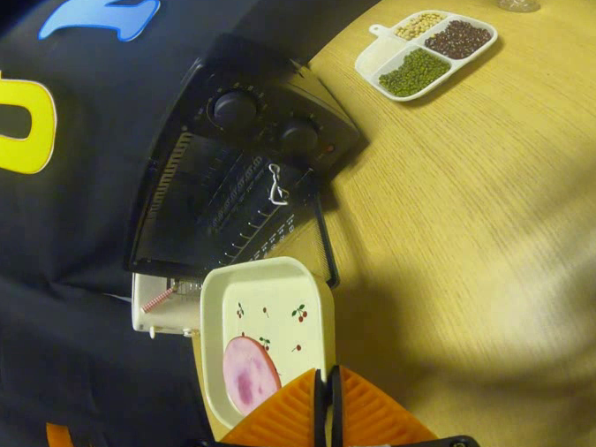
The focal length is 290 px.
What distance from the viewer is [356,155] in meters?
0.286

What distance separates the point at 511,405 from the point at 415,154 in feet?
0.758

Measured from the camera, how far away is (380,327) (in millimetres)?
201

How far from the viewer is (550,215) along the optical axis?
0.405 feet

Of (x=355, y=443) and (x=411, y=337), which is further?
(x=411, y=337)

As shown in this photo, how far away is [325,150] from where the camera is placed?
0.255 metres

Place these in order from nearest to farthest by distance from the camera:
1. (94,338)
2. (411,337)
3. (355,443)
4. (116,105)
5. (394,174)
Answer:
(355,443) < (411,337) < (394,174) < (116,105) < (94,338)

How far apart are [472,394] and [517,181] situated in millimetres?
164

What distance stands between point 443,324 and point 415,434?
112 mm

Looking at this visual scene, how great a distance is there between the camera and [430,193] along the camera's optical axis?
203 mm

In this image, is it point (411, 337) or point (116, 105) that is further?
point (116, 105)

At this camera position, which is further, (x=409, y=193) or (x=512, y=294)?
(x=409, y=193)

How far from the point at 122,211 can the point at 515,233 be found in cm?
88.9

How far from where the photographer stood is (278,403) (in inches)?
3.70

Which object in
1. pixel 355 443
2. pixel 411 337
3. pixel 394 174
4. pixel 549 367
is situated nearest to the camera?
pixel 355 443

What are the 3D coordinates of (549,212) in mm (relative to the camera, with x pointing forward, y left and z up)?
(124, -154, 14)

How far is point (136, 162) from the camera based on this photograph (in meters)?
0.621

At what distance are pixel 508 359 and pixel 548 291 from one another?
5.3 cm

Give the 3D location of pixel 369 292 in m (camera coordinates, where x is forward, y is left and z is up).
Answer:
(0.222, -0.059, -0.065)

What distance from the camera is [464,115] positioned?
0.628 feet

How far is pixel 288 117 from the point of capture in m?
0.215

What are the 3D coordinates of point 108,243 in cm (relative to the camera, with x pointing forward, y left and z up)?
(78.7, 63.3, -5.3)

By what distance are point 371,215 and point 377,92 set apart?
0.571 feet
